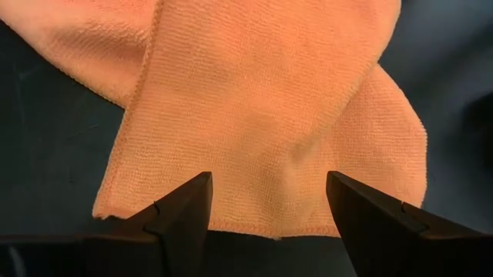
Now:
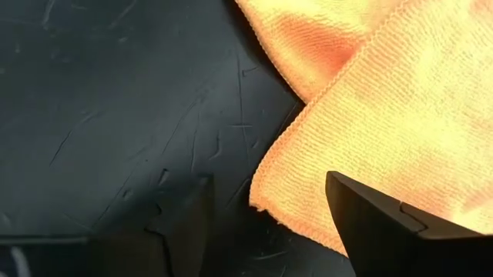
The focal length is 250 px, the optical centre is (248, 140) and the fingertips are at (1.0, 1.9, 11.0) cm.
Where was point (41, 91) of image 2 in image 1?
out of view
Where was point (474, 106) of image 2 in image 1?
[283, 66]
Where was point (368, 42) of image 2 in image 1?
[154, 43]
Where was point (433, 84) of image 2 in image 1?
[241, 57]
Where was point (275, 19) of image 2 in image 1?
[48, 38]
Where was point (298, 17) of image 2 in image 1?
[69, 30]
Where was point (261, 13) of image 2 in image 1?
[33, 35]
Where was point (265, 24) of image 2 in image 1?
[41, 44]
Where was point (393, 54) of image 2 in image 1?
[184, 46]
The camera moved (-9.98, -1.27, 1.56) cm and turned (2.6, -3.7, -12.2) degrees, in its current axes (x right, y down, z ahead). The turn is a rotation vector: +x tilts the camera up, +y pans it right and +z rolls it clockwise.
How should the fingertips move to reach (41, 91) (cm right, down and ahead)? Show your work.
Match in image 1: out of view, so can't triangulate
Depth ≈ 9.8 cm
Right of the camera = (x − centre x) × depth / focal length = (41 − 248) × 9.8 / 250 = -8.1 cm
Down from the camera = (y − centre y) × depth / focal length = (91 − 140) × 9.8 / 250 = -1.9 cm
Offset = (right, down, depth) − fingertips = (-8.1, -1.9, 9.8) − (1.0, 1.9, 11.0) = (-9.1, -3.8, -1.2) cm
Between the fingers? no
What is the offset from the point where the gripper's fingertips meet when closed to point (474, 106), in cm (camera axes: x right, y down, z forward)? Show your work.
Match in image 1: (283, 66)
Lens distortion: small
Corrected for the turn = (283, 66) rotated by (-2.6, 3.7, 12.2) degrees = (313, 88)
Disparity in x = 313 − 474 = -161 px
Pixels from centre = 313 − 248 = 65 px
Depth = (focal length × move right − pixels from centre × move ahead) / disparity = (250 × (-9.98) − 65 × 1.56) / (-161) = (-2495 − 101.4) / (-161) = -2596.4 / (-161) = 16.1 cm
Right of the camera ≈ 14.8 cm
Down from the camera ≈ -2.2 cm
Offset = (right, down, depth) − fingertips = (14.8, -2.2, 16.1) − (1.0, 1.9, 11.0) = (13.8, -4.1, 5.1) cm
Between the fingers? no
